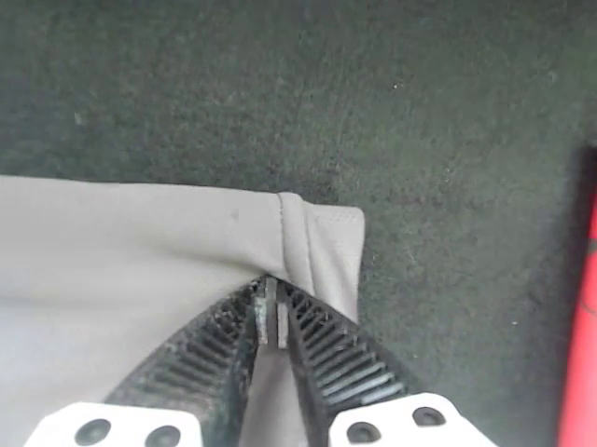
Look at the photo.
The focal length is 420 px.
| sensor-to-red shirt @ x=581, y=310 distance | 146 mm. |
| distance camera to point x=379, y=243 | 149 mm. |
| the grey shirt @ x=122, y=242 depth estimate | 129 mm. |
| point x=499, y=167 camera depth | 150 mm. |
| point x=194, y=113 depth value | 144 mm. |
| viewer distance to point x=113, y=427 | 72 mm. |
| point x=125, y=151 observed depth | 143 mm. |
